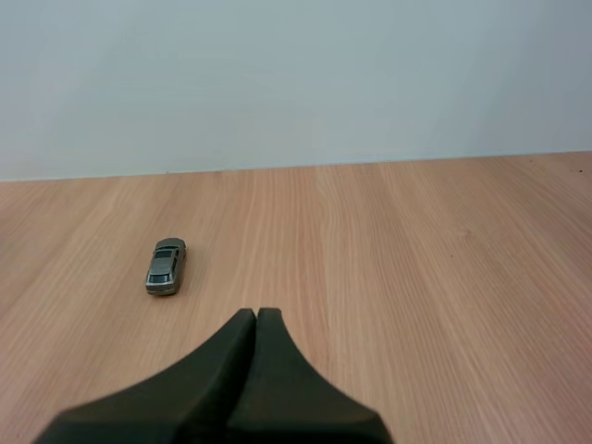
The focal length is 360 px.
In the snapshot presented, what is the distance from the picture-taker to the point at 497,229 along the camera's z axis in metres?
0.35

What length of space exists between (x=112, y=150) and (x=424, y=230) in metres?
0.40

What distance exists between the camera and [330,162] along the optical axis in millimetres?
487

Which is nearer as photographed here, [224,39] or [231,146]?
[224,39]

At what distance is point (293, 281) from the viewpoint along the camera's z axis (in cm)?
31.0

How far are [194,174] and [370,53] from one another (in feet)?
0.88

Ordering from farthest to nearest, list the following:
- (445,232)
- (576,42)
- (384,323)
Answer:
(576,42)
(445,232)
(384,323)

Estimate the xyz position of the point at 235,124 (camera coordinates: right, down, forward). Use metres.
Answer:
(-0.079, -0.128, 0.452)

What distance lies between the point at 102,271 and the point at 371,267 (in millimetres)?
249

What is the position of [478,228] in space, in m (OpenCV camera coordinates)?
(0.180, 0.003, 0.355)

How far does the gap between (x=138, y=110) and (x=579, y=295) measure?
49.1 cm

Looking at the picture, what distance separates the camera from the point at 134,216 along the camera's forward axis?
408 millimetres

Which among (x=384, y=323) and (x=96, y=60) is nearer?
(x=384, y=323)

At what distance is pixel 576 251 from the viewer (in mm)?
322

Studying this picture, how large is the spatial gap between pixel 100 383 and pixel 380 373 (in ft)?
0.62

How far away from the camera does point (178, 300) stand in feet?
0.98

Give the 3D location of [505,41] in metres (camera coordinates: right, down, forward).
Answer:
(0.232, -0.207, 0.397)

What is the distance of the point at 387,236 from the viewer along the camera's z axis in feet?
1.16

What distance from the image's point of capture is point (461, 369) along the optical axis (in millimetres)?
235

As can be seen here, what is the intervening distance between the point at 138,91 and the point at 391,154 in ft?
1.07

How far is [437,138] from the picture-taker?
46.7 centimetres

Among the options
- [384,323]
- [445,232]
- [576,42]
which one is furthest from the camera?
[576,42]

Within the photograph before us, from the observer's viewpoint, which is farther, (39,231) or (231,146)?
(231,146)
